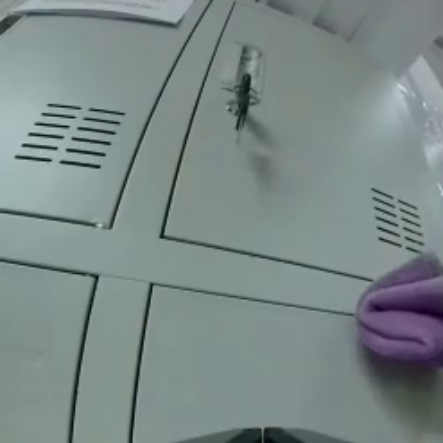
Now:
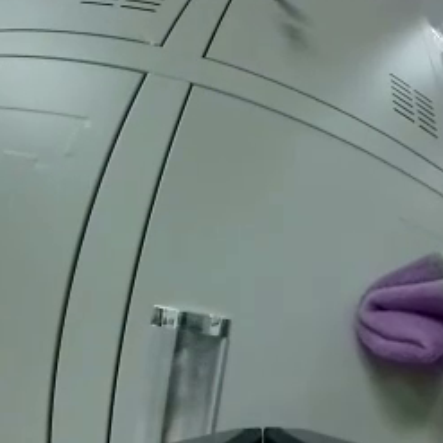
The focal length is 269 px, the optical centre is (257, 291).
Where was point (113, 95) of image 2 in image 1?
[65, 319]
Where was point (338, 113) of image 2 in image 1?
[319, 275]
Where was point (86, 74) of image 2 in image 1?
[30, 284]
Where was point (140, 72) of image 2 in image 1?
[90, 276]
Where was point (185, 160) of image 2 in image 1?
[156, 393]
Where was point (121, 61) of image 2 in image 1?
[65, 261]
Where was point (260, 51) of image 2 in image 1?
[227, 209]
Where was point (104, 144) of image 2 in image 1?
[67, 386]
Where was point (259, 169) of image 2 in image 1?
[237, 384]
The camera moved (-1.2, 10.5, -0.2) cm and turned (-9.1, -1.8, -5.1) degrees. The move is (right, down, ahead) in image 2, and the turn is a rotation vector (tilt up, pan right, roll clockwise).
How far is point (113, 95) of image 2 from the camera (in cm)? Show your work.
Same point in image 1: (65, 319)
Lens distortion: too large to triangulate
Depth by eye ≈ 13.5 cm
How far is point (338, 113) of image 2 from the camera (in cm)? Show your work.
Same point in image 1: (319, 275)
Lens distortion: too large to triangulate
Depth by eye ≈ 18.9 cm
